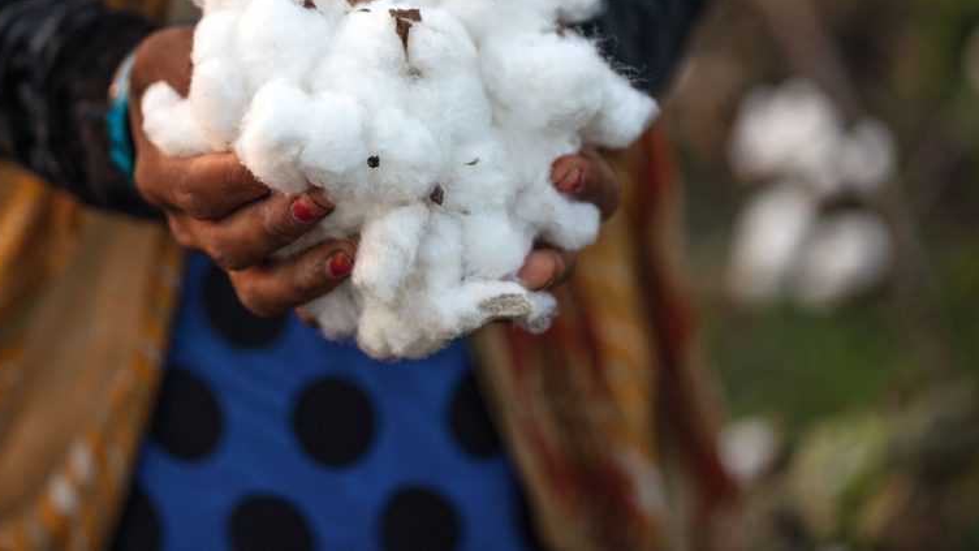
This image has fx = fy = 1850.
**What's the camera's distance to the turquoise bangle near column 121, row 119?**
70.6 centimetres

